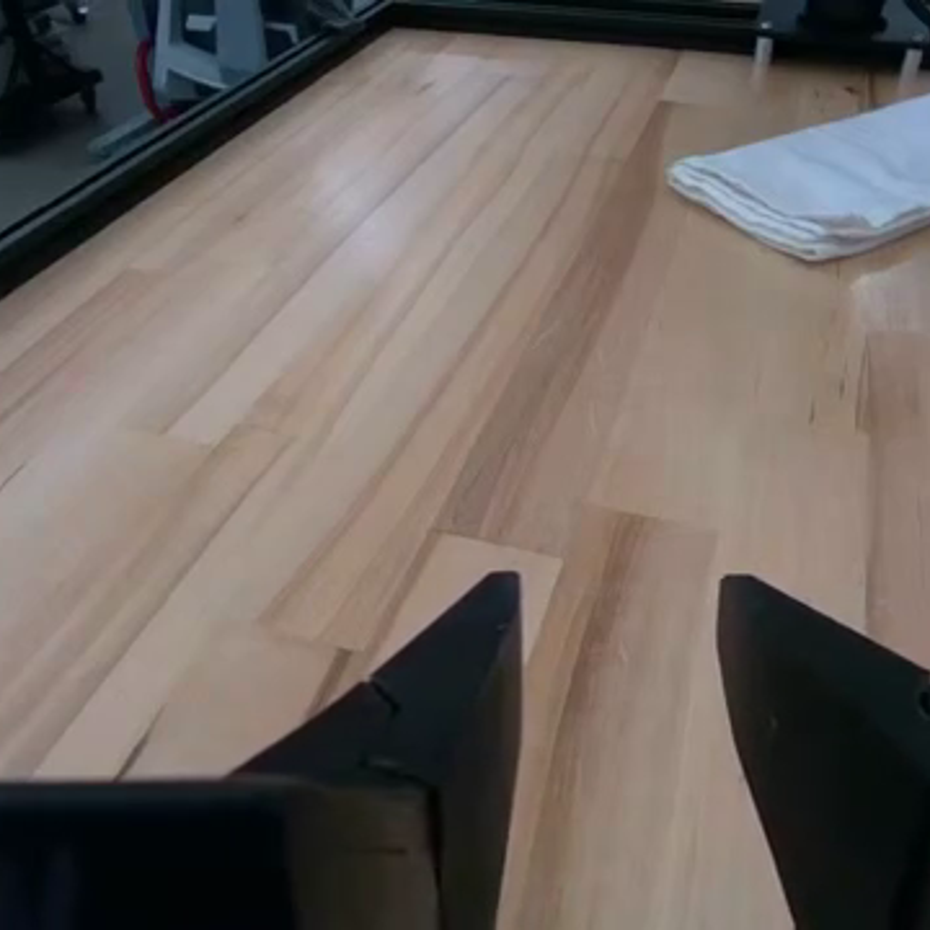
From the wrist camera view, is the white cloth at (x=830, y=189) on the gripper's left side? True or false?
False.

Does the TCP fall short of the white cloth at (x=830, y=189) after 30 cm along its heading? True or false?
True.

